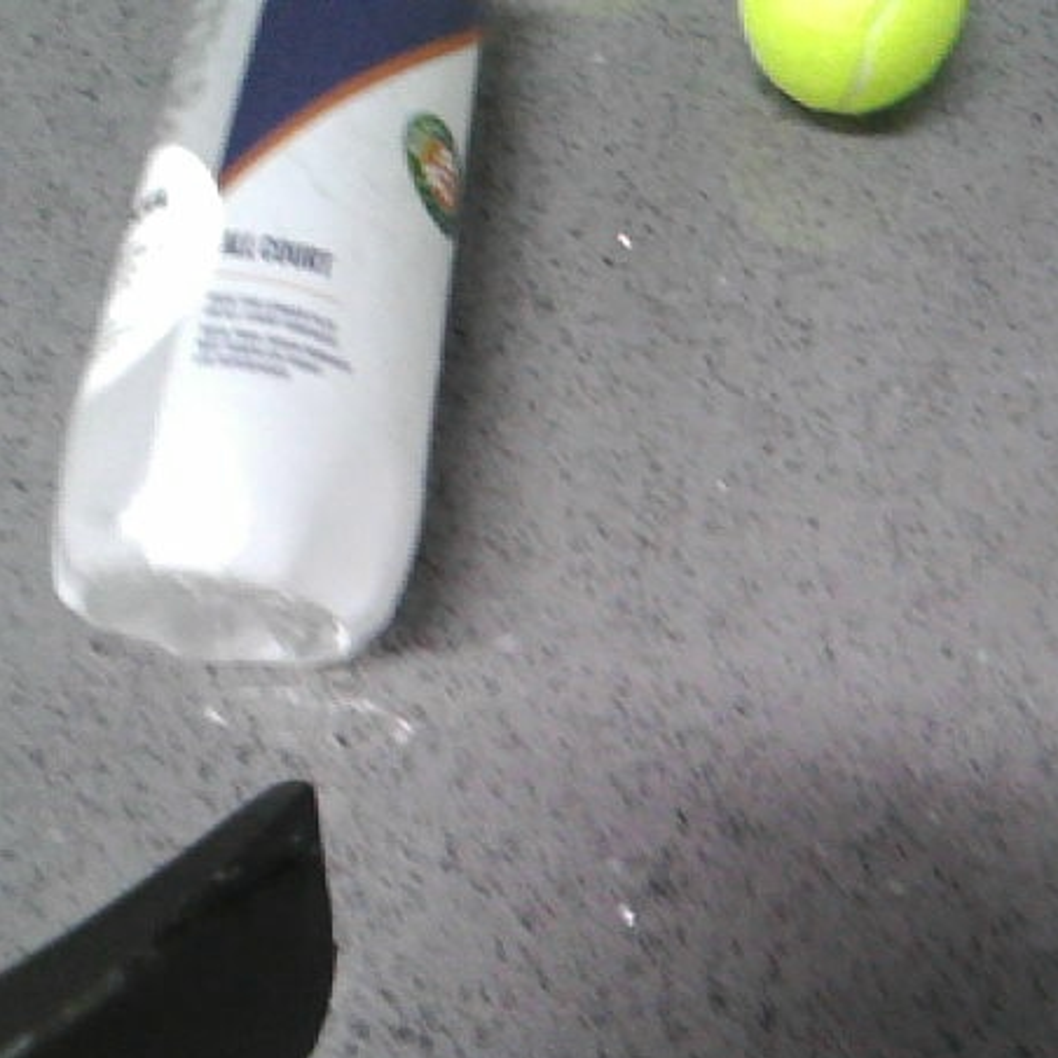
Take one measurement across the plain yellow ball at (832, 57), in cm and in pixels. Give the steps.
Physical size: about 5.6 cm
Opposite edges: (754, 57), (944, 57)
Size in pixels = 944 - 754 = 190 px
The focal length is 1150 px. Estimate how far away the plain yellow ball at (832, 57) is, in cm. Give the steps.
Distance = focal length * physical size / size in pixels = 1150 * 5.6 / 190 = 33.9 cm
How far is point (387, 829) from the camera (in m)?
0.267
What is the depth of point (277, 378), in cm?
23.9
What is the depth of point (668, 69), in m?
0.373
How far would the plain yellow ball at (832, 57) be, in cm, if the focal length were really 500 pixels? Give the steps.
Distance = focal length * physical size / size in pixels = 500 * 5.6 / 190 = 14.7 cm
